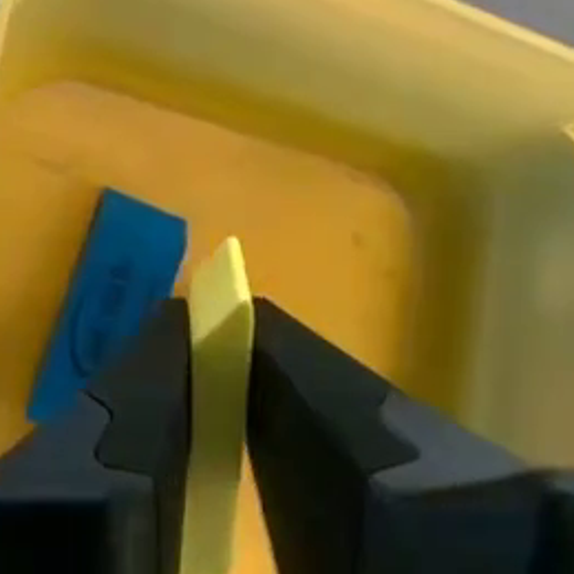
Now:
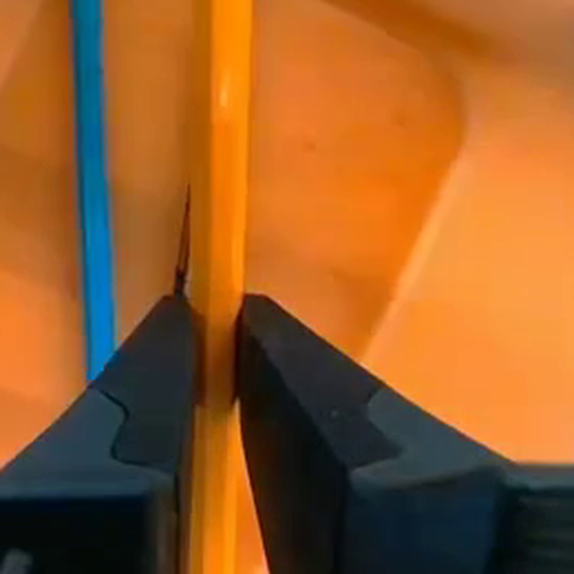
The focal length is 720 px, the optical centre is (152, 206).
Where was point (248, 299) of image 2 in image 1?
on the gripper
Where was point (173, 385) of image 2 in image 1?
on the gripper
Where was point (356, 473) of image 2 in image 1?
on the gripper
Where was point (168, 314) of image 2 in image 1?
on the gripper
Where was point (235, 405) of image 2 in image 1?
on the gripper
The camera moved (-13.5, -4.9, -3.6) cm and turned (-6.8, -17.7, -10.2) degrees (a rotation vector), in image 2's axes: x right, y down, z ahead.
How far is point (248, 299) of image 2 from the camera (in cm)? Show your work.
Match in image 1: it moves with the camera, so can't triangulate
Estimated depth ≈ 10.4 cm
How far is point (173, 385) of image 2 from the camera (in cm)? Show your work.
Match in image 1: it moves with the camera, so can't triangulate
Estimated depth ≈ 7.5 cm
